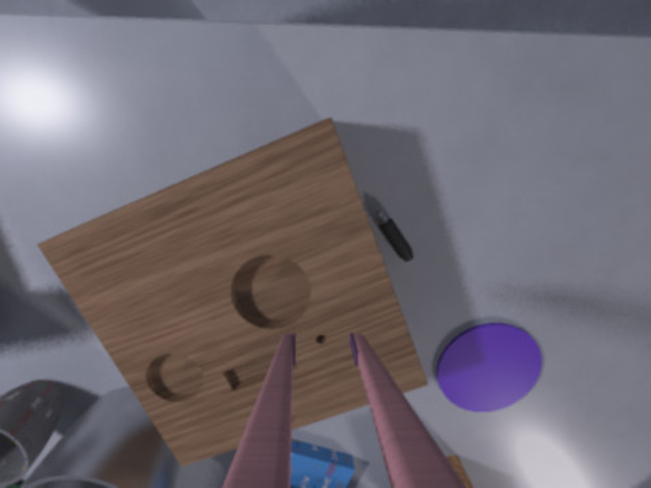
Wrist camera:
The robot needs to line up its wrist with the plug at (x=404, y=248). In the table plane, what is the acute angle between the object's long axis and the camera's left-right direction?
roughly 56°
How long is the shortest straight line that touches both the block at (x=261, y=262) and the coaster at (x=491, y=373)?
roughly 0.041 metres
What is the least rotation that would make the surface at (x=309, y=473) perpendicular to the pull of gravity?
roughly 0°
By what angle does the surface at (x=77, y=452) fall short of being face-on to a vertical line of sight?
roughly 88°
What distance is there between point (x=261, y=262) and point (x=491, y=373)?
roughly 0.241 metres
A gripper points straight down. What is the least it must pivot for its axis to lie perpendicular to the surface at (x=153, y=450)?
roughly 87°
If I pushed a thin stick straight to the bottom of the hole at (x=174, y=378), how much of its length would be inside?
roughly 0.008 metres
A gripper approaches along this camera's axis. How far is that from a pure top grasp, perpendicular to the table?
roughly 18°
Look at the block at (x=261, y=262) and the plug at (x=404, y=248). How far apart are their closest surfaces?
roughly 0.011 metres
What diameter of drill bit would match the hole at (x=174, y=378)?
roughly 0.040 metres
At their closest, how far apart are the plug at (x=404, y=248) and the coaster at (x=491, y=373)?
roughly 0.089 metres
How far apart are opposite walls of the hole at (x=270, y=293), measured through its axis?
roughly 0.052 metres
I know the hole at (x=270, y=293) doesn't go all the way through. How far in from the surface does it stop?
roughly 0.013 metres
